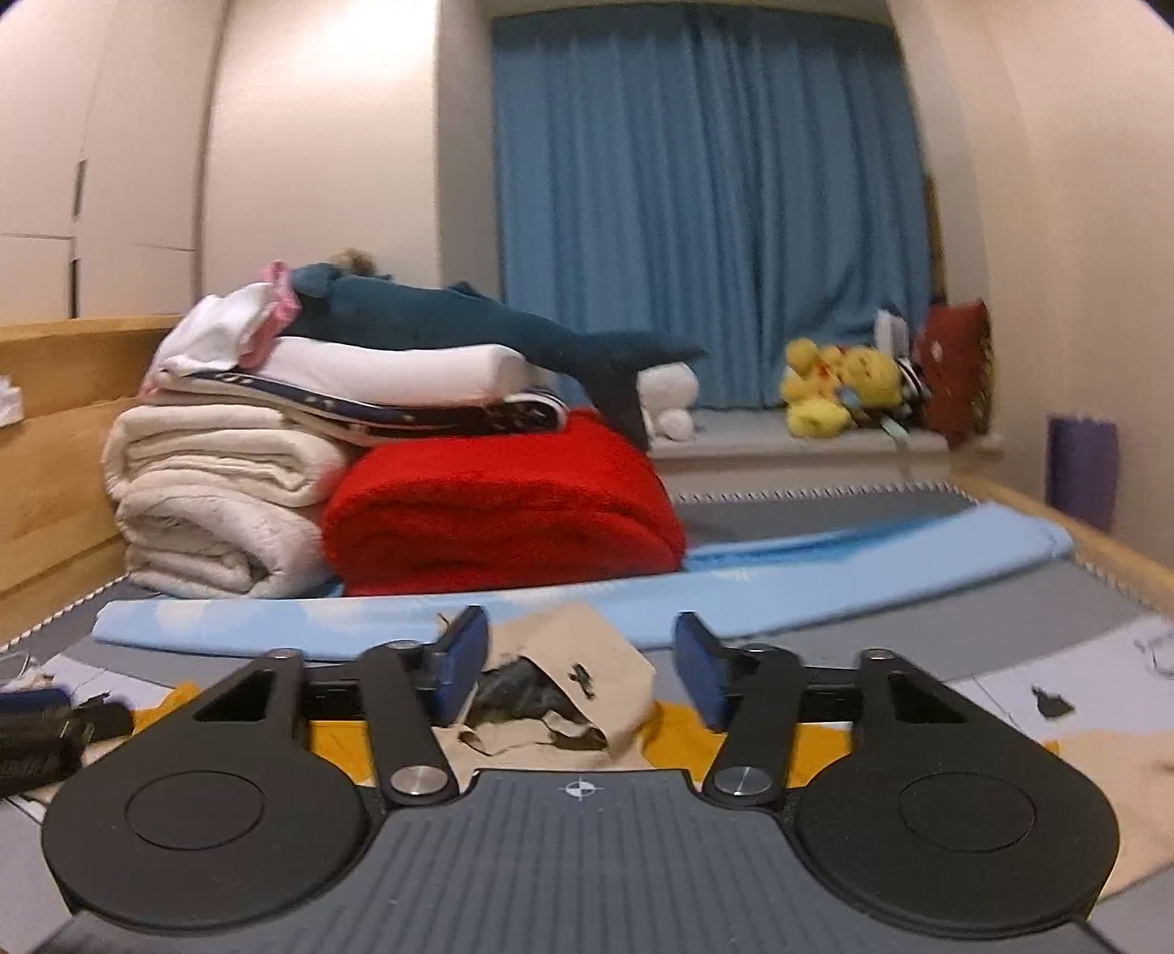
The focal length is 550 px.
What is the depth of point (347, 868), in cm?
4.1
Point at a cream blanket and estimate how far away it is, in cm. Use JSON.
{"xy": [242, 448], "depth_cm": 86.4}
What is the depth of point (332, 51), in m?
1.100
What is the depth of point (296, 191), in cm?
122.1
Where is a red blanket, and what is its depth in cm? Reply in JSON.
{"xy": [446, 514], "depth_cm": 80.1}
